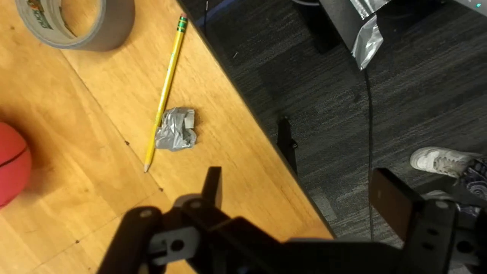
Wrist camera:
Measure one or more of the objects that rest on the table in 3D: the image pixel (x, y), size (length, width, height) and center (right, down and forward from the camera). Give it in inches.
crumpled silver tape: [175, 133]; [1.8, 1.7, 0.8]; [-2.9, -0.4, 12.2] in

